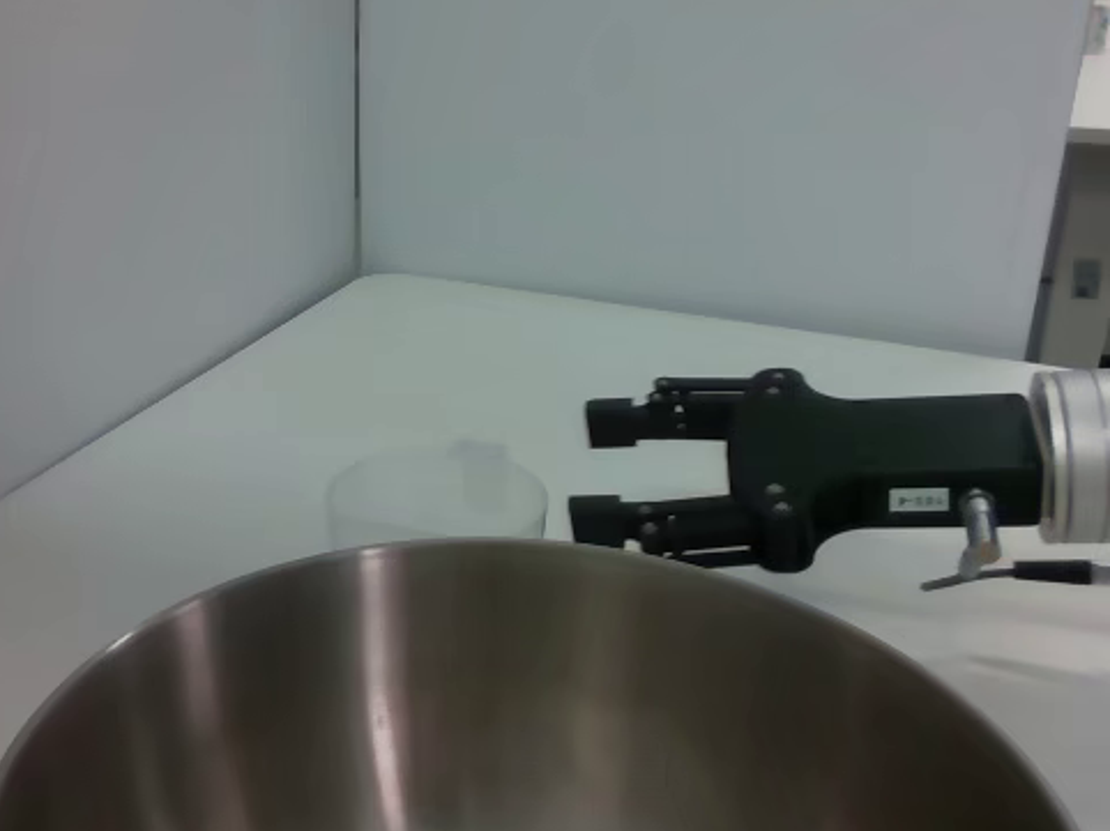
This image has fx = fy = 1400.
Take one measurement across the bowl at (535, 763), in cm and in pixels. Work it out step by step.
Real span ≈ 21.8 cm
Edges: (14, 742), (1009, 742)
Apparent span = 1009 − 14 = 995 px
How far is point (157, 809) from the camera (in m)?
0.344
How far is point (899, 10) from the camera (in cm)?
71.2
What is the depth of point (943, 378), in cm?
71.7
